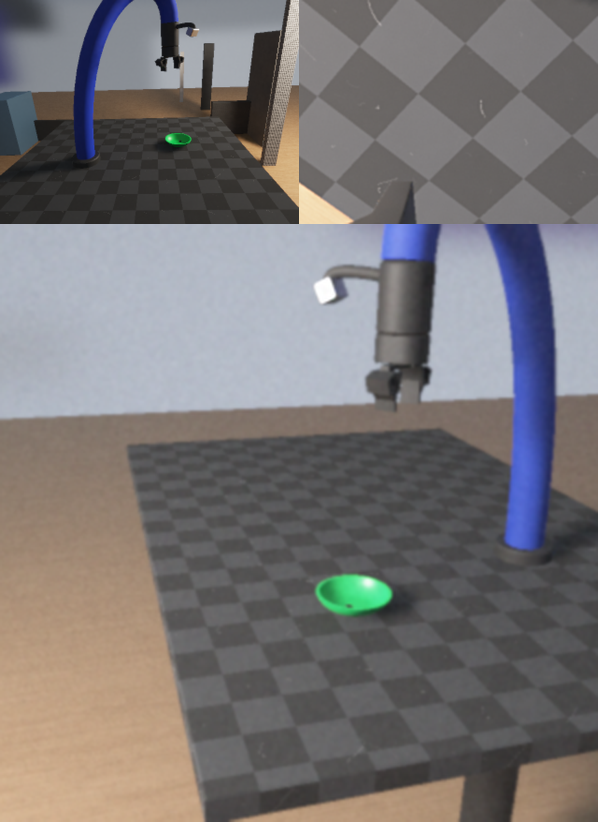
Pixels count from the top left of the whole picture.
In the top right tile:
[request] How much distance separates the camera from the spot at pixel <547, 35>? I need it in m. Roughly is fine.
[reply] 0.39 metres.
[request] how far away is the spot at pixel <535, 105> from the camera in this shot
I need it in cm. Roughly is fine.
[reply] 41 centimetres.
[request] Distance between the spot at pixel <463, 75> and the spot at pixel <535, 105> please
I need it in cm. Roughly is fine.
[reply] 6 centimetres.
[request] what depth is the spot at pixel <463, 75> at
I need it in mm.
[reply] 409 millimetres.
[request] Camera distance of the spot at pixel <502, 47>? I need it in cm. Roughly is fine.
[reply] 40 centimetres.
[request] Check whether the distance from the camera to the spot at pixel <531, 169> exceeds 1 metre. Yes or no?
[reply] No.
